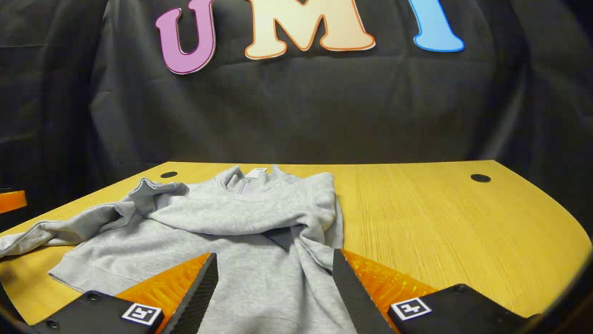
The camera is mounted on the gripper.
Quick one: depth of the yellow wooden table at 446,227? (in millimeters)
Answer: 301 mm
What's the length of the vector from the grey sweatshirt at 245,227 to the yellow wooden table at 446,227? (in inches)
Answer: 12.1 in
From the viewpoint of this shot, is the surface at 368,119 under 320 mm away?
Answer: No
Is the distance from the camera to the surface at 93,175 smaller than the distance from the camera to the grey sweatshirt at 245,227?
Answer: No
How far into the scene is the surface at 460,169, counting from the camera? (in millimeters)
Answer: 531 mm
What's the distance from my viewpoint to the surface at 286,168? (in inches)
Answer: 26.7 in
